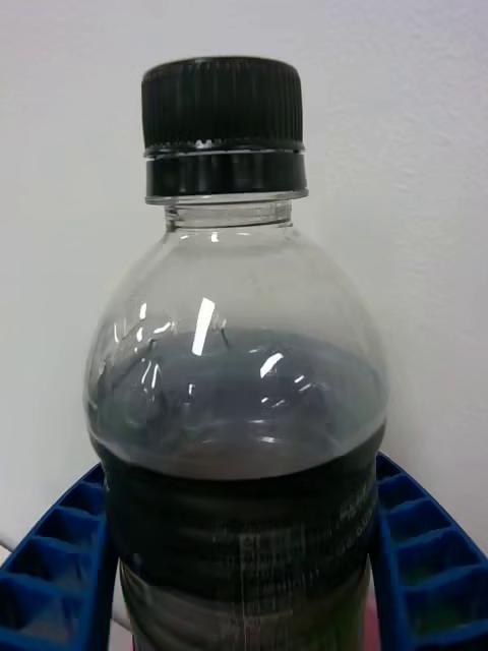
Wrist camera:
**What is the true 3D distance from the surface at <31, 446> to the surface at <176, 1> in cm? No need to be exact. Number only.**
35

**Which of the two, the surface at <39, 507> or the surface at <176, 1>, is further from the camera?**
surface at <39, 507>

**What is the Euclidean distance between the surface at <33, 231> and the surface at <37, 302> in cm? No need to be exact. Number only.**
5

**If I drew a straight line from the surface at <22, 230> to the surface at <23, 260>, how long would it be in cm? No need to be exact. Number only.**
2

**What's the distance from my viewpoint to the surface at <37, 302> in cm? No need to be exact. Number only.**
28

